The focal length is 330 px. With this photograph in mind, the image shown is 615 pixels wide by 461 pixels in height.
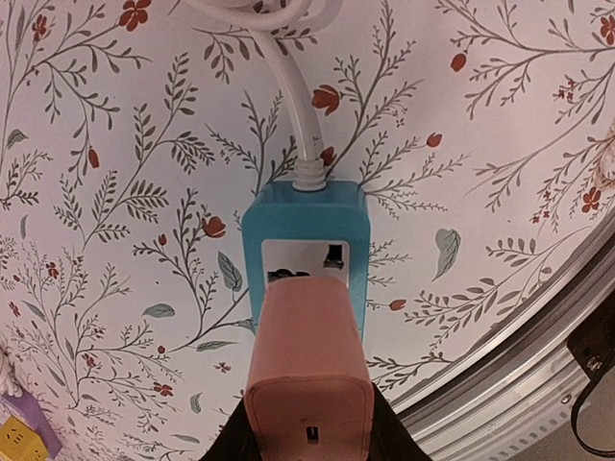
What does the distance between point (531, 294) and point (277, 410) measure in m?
0.163

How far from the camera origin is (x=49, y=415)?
0.294m

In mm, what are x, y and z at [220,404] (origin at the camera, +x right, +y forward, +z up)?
(-66, 214, -131)

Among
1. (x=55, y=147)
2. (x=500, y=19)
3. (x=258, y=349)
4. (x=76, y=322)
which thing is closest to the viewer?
(x=258, y=349)

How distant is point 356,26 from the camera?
0.382 feet

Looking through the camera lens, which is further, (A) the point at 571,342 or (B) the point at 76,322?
(B) the point at 76,322

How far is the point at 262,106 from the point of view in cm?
13.3

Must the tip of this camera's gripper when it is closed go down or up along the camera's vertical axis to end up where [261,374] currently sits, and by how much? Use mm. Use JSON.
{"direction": "up", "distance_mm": 23}

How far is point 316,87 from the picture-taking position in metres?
0.128

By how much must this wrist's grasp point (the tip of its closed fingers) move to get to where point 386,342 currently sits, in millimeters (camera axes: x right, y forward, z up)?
(43, 82, -12)

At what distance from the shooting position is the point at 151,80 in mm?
132

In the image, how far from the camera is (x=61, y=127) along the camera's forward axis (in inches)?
5.67

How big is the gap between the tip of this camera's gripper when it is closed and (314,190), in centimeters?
7.7

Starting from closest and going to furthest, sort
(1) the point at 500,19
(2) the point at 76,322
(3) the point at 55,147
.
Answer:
(1) the point at 500,19
(3) the point at 55,147
(2) the point at 76,322

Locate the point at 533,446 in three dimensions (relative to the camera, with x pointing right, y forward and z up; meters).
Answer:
(0.215, 0.214, -0.208)

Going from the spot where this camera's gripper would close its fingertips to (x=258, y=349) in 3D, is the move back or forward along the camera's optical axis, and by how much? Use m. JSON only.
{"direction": "back", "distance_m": 0.022}

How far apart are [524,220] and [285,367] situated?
140 mm

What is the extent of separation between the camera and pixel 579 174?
4.99 inches

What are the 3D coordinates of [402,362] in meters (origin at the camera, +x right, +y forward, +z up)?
(0.056, 0.180, -0.080)

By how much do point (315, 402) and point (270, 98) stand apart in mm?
117

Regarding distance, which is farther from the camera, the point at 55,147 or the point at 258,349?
the point at 55,147

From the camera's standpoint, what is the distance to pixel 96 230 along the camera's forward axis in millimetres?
167

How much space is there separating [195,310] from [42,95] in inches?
6.33

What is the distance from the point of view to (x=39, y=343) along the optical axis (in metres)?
0.225

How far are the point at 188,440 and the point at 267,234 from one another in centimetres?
24.8

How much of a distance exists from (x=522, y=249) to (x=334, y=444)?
13.8 cm

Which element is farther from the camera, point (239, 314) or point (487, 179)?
point (239, 314)
